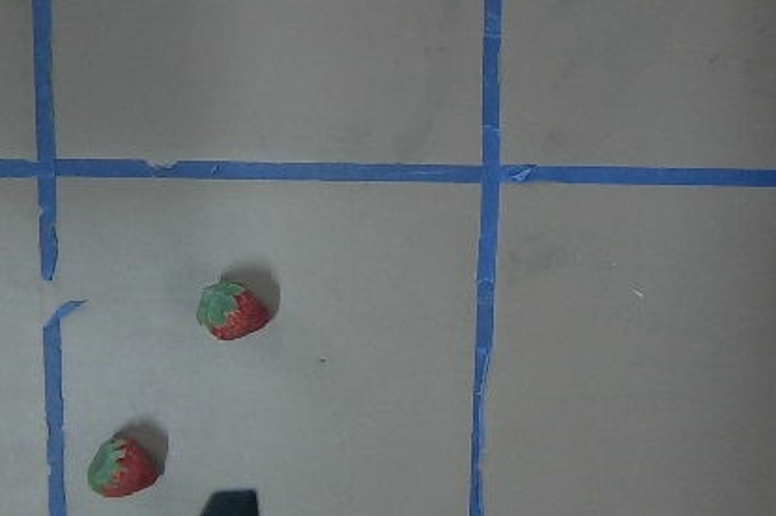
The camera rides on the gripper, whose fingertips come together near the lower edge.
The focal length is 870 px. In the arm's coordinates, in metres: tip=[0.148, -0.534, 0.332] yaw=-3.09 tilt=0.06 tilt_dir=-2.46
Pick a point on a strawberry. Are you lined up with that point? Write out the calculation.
Strawberry: at (232, 313)
Where the gripper would land: (451, 257)
Gap right in the image ≈ -0.118 m
Gap up in the image ≈ -0.022 m
Image right, in the arm's axes = (cos(yaw), sin(yaw)) = (cos(-3.09), sin(-3.09)) = (-0.999, -0.052)
Image up, in the arm's axes = (-sin(yaw), cos(yaw)) = (0.052, -0.999)
Move = gap right × image right + gap up × image up = -0.118 × (-0.999, -0.052) + (-0.022) × (0.052, -0.999) = (0.117, 0.028) m
Target = tip + move = (0.148, -0.534) + (0.117, 0.028) = (0.265, -0.506) m
Distance to move = √(0.117² + 0.028²) = 0.120 m
Lined up (within 0.02 m)? 0.120 ≥ 0.02, so no
